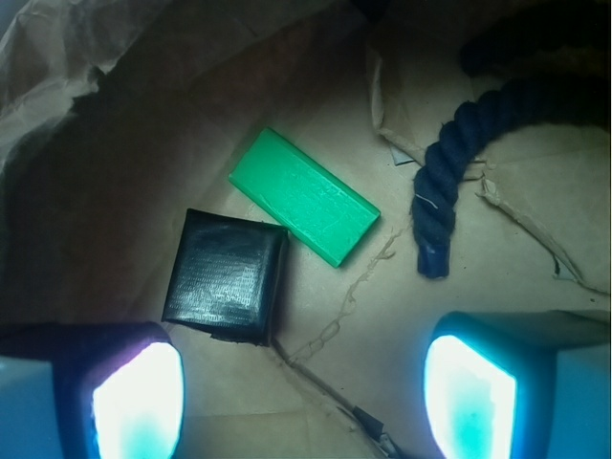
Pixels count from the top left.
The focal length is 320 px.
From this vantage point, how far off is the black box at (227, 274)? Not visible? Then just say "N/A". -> 4.8 inches
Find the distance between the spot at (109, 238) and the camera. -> 5.1 inches
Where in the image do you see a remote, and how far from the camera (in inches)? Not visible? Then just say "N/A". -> N/A
